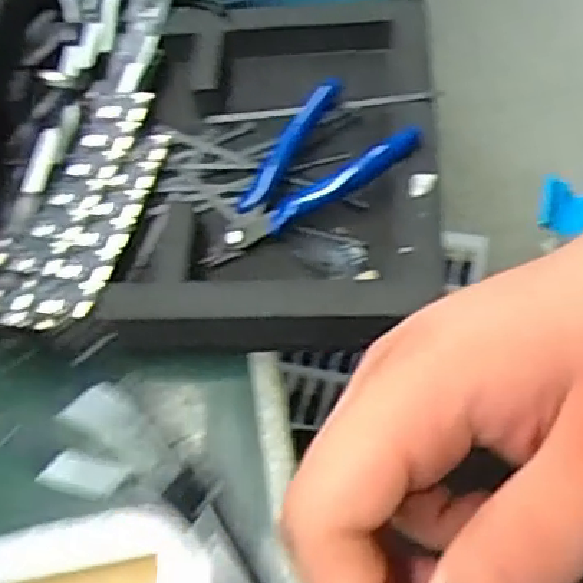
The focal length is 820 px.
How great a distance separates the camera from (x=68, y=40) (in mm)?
472

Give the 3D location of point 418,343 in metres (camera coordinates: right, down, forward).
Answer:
(0.030, 0.012, 0.194)

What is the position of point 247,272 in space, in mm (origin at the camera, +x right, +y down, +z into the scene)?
(-22, -10, 399)

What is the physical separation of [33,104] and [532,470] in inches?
14.97

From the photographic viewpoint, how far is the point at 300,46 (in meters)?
0.48

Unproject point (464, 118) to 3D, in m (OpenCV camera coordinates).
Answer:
(0.299, -0.300, 1.411)

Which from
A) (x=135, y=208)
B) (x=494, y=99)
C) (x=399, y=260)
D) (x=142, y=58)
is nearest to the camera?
(x=399, y=260)

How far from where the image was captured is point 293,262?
0.40 metres

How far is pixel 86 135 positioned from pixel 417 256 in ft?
0.63

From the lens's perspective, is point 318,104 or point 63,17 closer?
point 318,104

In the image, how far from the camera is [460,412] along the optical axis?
186mm

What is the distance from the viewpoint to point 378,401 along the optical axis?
0.19m

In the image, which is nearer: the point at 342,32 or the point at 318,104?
the point at 318,104

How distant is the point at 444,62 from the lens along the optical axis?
139.7cm

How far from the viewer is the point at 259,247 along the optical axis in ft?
1.34

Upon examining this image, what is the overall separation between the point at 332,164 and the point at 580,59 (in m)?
1.30

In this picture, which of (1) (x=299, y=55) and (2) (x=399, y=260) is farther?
(1) (x=299, y=55)

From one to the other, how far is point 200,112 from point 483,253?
0.76 metres

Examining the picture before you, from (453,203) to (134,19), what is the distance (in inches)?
36.52

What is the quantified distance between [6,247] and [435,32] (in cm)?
116.8

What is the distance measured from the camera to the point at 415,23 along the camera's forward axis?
1.558 feet

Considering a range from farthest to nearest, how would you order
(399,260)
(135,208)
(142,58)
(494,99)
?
(494,99) → (142,58) → (135,208) → (399,260)

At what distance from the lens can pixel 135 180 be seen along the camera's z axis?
0.43m
